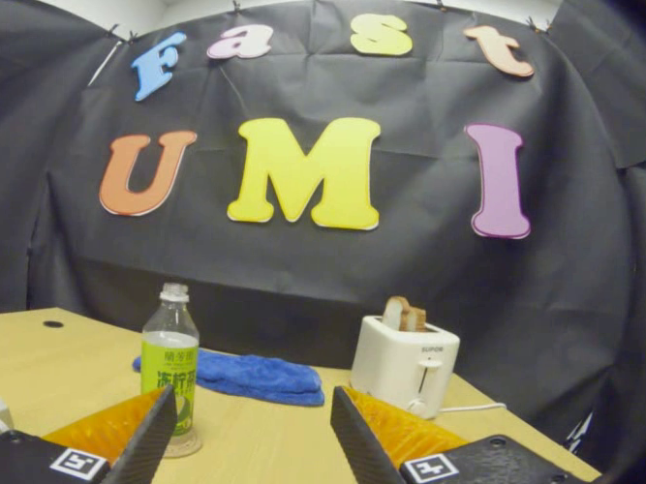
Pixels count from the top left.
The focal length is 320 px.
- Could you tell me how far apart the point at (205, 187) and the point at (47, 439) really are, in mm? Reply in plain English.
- 781mm
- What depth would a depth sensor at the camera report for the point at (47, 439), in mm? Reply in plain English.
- It's 50mm away.
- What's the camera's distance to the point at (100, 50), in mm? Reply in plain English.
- Its depth is about 991mm.
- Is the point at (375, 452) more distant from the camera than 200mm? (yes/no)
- No.
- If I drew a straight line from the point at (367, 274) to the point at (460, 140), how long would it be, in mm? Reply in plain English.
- The distance is about 434mm.
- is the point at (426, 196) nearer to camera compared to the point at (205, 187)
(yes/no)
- Yes.
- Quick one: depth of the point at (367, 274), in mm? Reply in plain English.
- Approximately 652mm.
